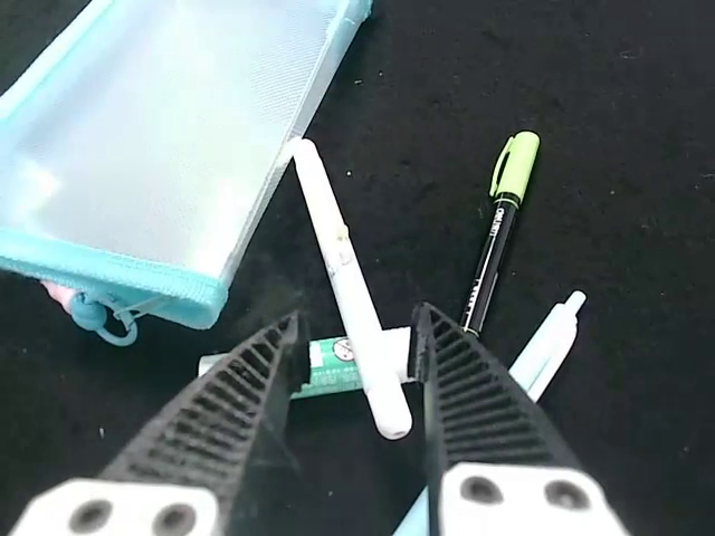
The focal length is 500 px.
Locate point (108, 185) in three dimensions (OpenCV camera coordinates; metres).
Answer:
(-0.105, -0.034, 0.207)

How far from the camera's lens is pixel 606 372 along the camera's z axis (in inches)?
7.50

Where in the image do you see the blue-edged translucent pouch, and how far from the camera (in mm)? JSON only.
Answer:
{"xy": [169, 124], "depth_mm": 224}

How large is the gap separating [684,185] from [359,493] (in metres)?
0.199

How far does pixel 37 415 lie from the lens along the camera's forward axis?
17.7cm

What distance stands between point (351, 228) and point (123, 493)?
150 millimetres

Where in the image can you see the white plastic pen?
(335, 251)

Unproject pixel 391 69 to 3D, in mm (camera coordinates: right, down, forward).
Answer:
(13, -103, 262)

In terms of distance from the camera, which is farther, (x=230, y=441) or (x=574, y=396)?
(x=574, y=396)

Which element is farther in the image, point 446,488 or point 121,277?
point 121,277

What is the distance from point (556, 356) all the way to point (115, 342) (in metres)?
0.163

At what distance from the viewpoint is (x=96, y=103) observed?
221mm

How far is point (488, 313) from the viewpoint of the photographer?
0.200m

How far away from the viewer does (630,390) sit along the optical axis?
0.615ft

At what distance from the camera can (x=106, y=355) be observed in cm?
18.6

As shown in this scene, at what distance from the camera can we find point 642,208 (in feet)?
0.744

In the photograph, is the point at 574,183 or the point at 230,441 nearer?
the point at 230,441

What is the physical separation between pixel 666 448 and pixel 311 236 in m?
0.154

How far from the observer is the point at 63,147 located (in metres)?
0.210
